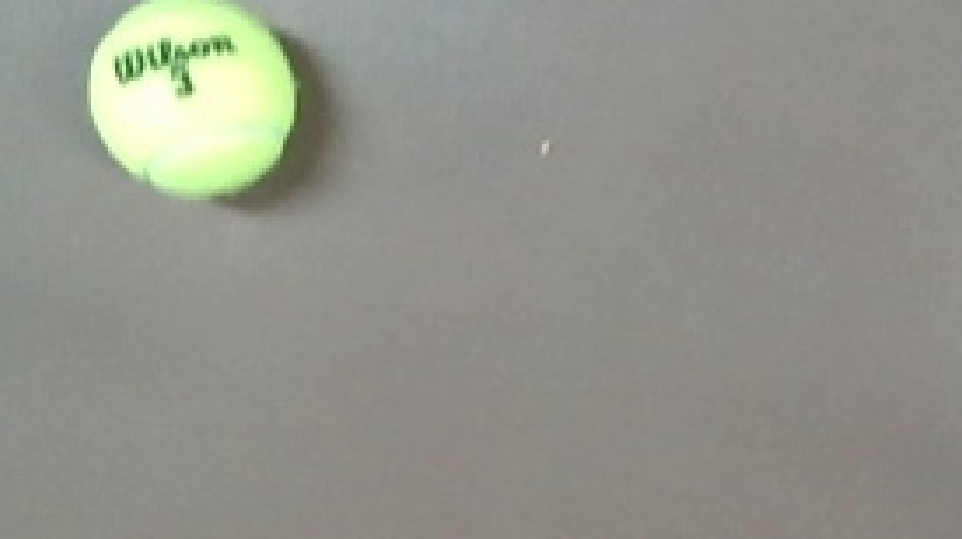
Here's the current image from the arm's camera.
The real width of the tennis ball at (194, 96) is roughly 6.7 centimetres.
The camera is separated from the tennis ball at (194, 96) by 44.7 centimetres.
